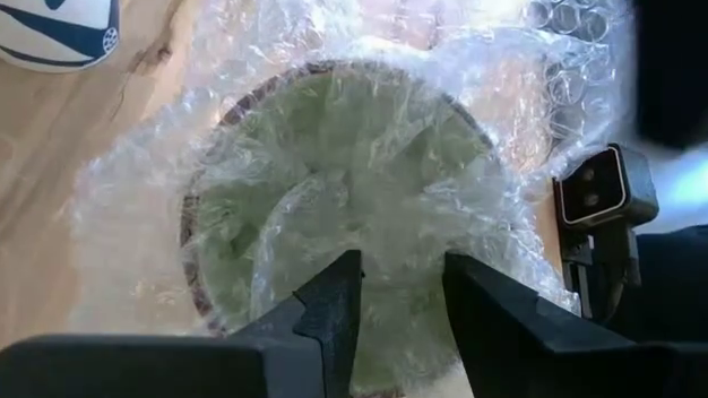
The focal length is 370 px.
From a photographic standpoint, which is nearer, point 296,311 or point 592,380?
point 592,380

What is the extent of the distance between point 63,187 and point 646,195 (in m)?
0.311

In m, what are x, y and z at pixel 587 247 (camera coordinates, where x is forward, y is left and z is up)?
(0.236, -0.153, -0.032)

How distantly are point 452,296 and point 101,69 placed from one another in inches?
8.80

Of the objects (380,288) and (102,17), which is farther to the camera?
(102,17)

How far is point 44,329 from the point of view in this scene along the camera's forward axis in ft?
0.499

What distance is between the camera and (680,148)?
11.1 centimetres

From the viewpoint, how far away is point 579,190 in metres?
0.236

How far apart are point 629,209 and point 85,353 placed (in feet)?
0.823

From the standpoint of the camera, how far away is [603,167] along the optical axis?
0.733 feet

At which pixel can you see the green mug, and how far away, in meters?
[333,212], 0.115 meters

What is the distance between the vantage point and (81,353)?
3.8 centimetres

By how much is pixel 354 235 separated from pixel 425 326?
3.4 centimetres

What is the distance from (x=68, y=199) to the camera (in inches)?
6.87

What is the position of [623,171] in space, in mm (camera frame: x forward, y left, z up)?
(212, -159, 16)

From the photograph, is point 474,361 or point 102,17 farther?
point 102,17

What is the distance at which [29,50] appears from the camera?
179 mm

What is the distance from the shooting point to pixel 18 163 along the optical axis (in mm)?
175
